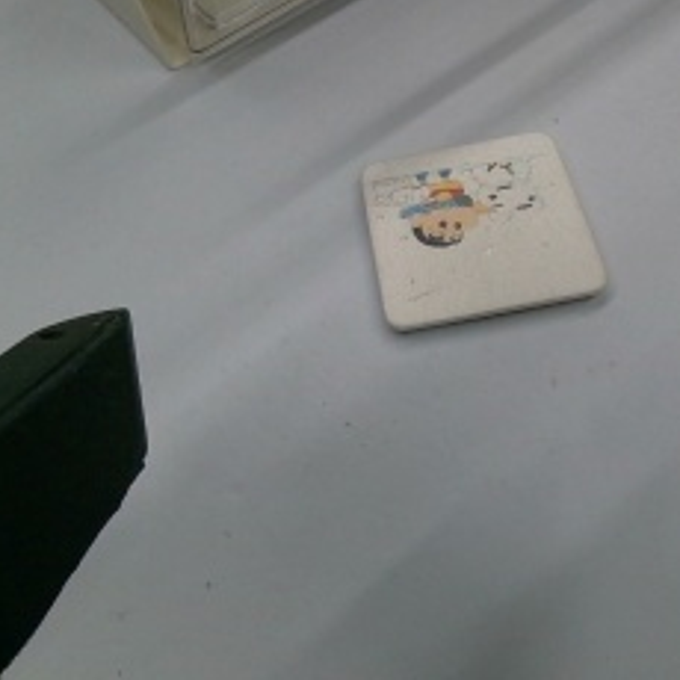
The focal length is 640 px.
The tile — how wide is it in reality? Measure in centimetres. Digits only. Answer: 5.8
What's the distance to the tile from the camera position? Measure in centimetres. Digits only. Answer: 17.9
